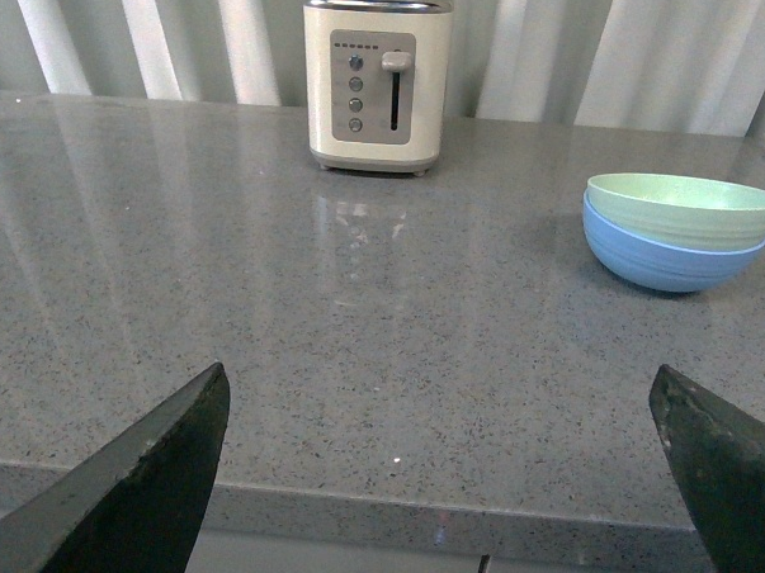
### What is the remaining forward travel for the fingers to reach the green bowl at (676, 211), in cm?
Approx. 23.7 cm.

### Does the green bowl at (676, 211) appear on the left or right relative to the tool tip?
Right.

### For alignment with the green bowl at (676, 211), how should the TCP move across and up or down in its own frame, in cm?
18.6 cm to the right, then 6.2 cm down.

